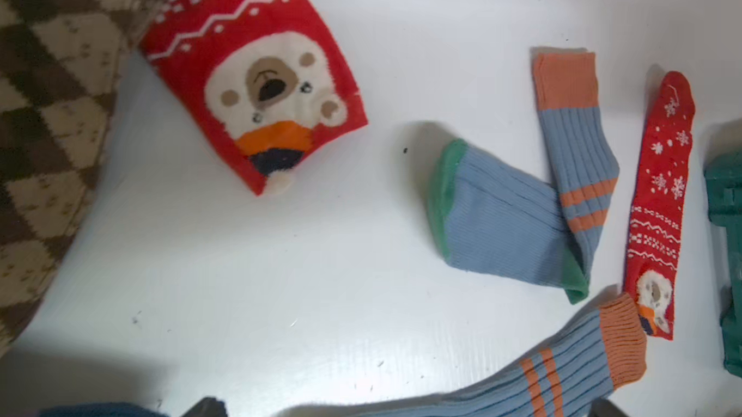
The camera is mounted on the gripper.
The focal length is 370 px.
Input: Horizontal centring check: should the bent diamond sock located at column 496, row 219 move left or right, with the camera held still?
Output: left
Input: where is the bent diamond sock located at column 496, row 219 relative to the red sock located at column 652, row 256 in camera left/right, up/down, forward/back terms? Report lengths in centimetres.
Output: left by 17.1, up by 3.5, back by 9.2
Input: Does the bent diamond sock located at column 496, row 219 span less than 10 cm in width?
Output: Yep.
